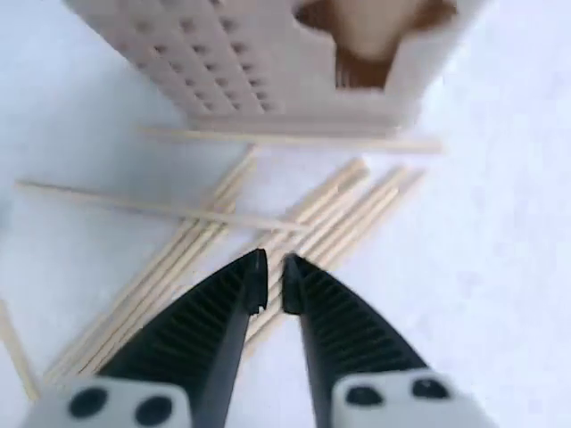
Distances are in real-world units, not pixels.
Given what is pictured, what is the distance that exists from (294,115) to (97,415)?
184mm

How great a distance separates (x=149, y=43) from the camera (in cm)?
14.8

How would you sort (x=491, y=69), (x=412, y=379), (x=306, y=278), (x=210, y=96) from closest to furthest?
1. (x=412, y=379)
2. (x=306, y=278)
3. (x=210, y=96)
4. (x=491, y=69)

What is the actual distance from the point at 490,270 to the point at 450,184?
0.178 feet

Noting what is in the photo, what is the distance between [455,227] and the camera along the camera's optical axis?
0.238 m

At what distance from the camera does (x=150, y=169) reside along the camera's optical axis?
26.7cm

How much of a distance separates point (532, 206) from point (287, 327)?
0.522 feet

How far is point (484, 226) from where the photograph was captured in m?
0.237

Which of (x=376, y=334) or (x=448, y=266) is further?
(x=448, y=266)

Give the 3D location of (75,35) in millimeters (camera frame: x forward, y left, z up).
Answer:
(296, 149, 125)

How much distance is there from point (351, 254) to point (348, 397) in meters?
0.167

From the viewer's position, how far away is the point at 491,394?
0.220m

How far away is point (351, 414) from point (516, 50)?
26.0 centimetres

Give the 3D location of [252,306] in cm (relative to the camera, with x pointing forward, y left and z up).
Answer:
(12.2, 0.9, -3.0)

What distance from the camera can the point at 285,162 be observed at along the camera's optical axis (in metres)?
0.255

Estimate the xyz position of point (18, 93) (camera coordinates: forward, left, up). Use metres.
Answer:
(0.293, 0.189, 0.083)

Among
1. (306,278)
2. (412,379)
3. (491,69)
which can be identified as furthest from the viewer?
(491,69)

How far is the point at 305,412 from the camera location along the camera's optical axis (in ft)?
0.759

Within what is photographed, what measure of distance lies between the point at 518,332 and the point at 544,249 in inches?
1.95

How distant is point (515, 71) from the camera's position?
25.0 centimetres

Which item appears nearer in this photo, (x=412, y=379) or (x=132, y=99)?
(x=412, y=379)

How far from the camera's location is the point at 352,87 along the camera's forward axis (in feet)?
0.613
